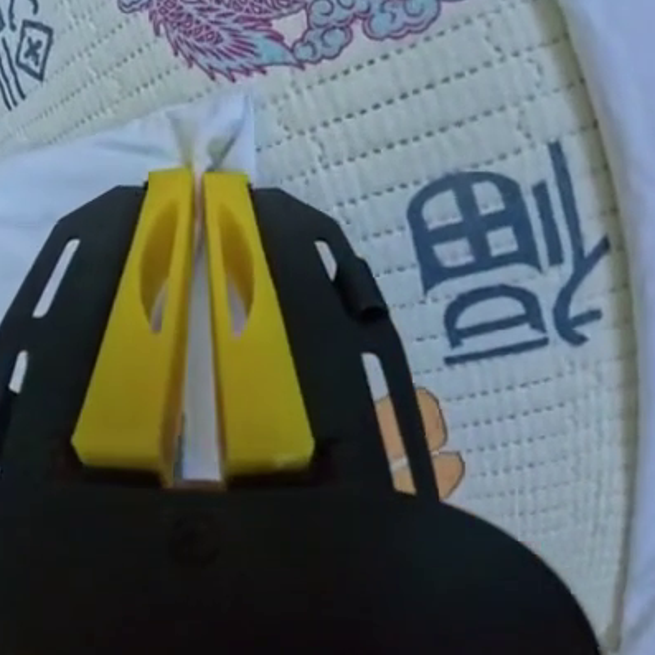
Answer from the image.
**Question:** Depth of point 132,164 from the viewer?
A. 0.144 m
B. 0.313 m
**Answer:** A

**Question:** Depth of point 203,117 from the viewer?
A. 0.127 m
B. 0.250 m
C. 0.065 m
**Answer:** A

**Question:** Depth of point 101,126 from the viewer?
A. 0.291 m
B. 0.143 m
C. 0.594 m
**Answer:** B

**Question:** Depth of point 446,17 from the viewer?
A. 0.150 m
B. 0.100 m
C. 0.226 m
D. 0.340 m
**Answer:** B

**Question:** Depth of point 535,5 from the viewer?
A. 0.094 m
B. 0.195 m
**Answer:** A

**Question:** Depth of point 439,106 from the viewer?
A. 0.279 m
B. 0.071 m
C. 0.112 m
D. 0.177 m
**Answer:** C

